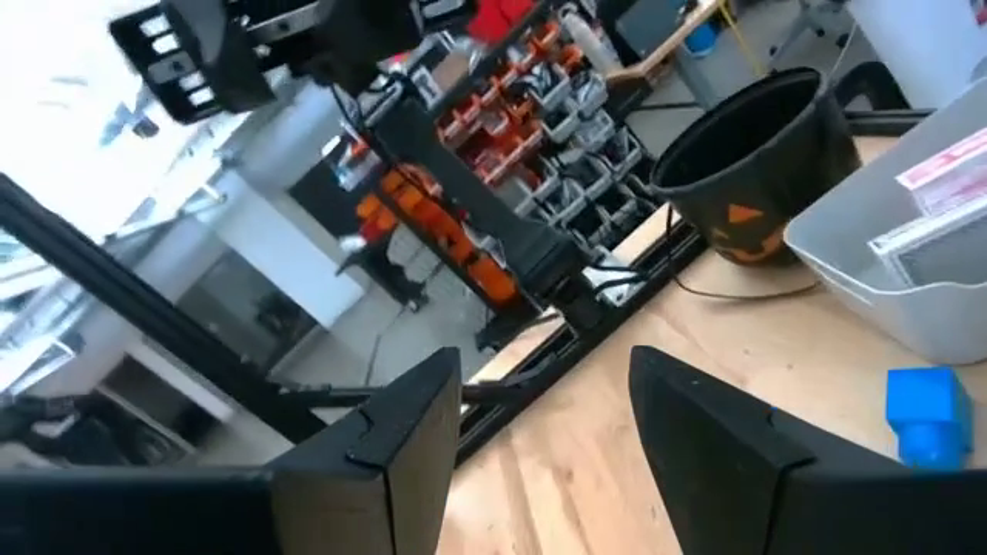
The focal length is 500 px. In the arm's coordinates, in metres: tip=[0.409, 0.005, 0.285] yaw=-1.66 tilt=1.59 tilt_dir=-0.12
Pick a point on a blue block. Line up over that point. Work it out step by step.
Blue block: pixel (930, 407)
Where the gripper would land: below the image
Gap right in the image ≈ 0.100 m
Gap up in the image ≈ 0.147 m
Image right, in the arm's axes = (cos(yaw), sin(yaw)) = (cos(-1.66), sin(-1.66)) = (-0.089, -0.996)
Image up, in the arm's axes = (-sin(yaw), cos(yaw)) = (0.996, -0.089)
Move = gap right * image right + gap up * image up = 0.100 * (-0.089, -0.996) + 0.147 * (0.996, -0.089) = (0.138, -0.113) m
Target = tip + move = (0.409, 0.005) + (0.138, -0.113) = (0.547, -0.108) m
Length of the move = sqrt(0.138^2 + (-0.113)^2) = 0.178 m
Lined up already (within 0.02 m)? 0.178 >= 0.02, so no
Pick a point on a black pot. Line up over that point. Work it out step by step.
Black pot: pixel (756, 161)
Where the gripper would land: below the image
Gap right in the image ≈ 0.162 m
Gap up in the image ≈ 0.325 m
Image right, in the arm's axes = (cos(yaw), sin(yaw)) = (cos(-1.66), sin(-1.66)) = (-0.089, -0.996)
Image up, in the arm's axes = (-sin(yaw), cos(yaw)) = (0.996, -0.089)
Move = gap right * image right + gap up * image up = 0.162 * (-0.089, -0.996) + 0.325 * (0.996, -0.089) = (0.309, -0.190) m
Target = tip + move = (0.409, 0.005) + (0.309, -0.190) = (0.718, -0.185) m
Length of the move = sqrt(0.309^2 + (-0.190)^2) = 0.363 m
Lined up already (within 0.02 m)? 0.363 >= 0.02, so no
